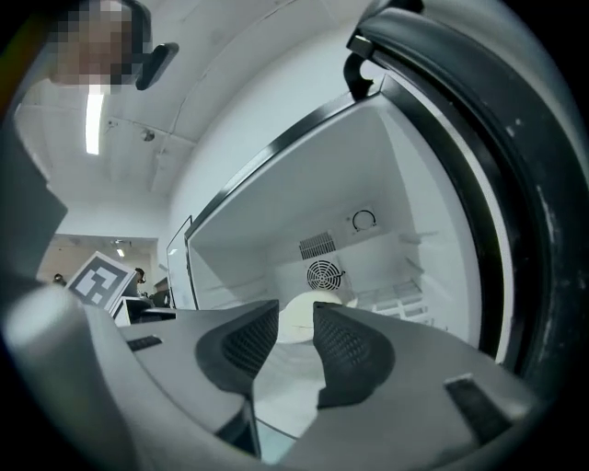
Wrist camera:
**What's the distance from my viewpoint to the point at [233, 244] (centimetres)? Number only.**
30.7

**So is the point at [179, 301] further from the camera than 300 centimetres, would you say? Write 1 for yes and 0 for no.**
0

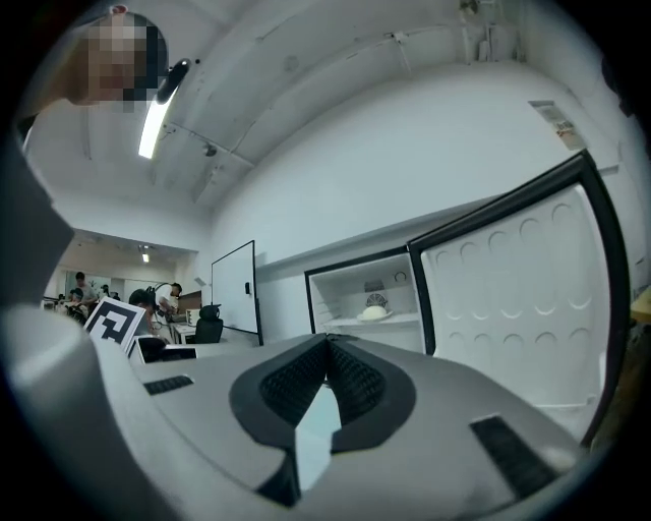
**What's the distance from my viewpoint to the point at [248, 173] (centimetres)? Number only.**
208.2

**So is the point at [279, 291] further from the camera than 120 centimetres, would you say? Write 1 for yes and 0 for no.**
1

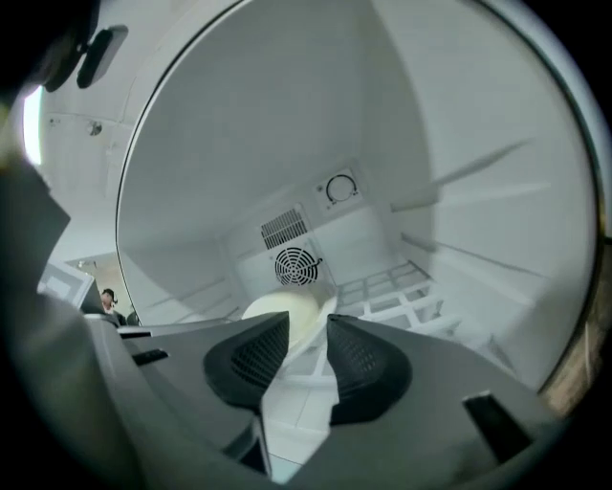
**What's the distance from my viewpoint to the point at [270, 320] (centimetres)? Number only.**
9.1

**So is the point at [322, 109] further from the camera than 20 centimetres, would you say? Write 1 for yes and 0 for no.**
0

